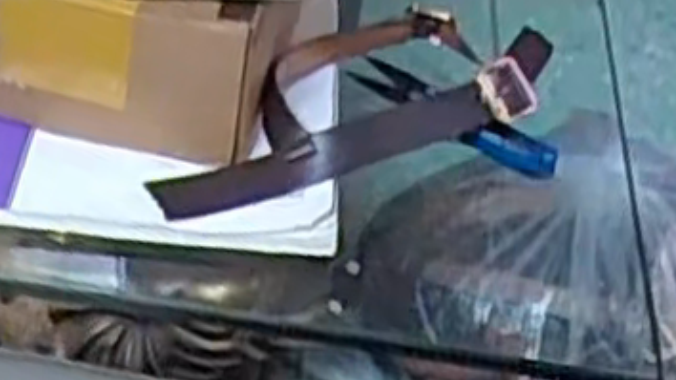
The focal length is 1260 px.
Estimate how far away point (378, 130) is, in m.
0.515
